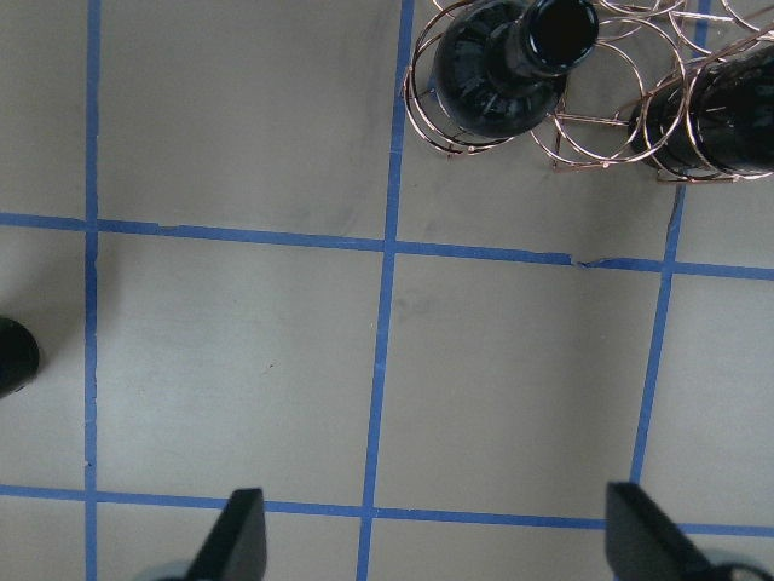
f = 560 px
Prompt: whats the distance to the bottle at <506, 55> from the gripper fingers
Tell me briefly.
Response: Measured from the fingertips, the bottle at <506, 55> is 17.9 cm away.

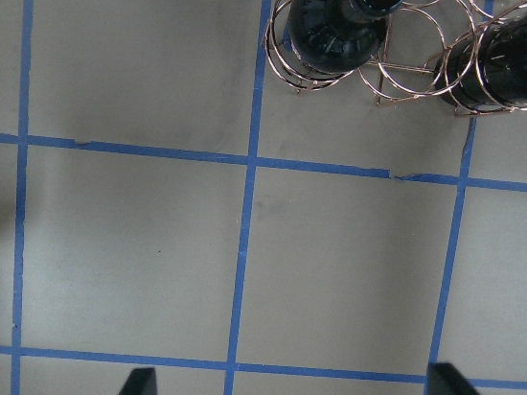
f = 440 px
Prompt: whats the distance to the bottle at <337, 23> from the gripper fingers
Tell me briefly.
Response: Measured from the fingertips, the bottle at <337, 23> is 21.6 cm away.

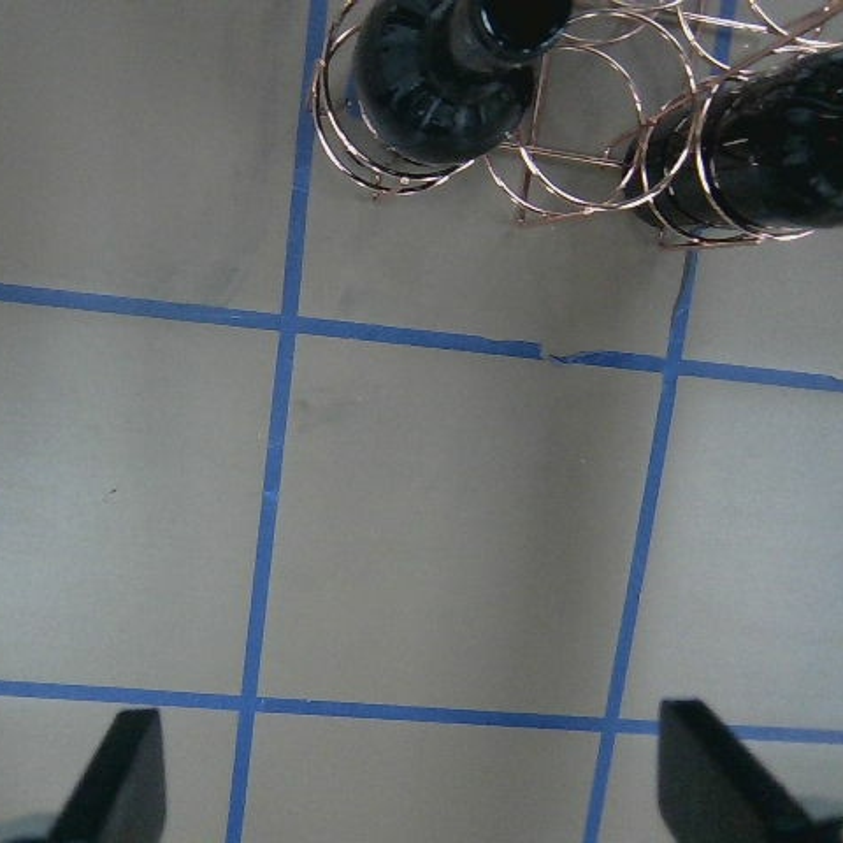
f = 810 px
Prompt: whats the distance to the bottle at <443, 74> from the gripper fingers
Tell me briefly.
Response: Measured from the fingertips, the bottle at <443, 74> is 21.0 cm away.

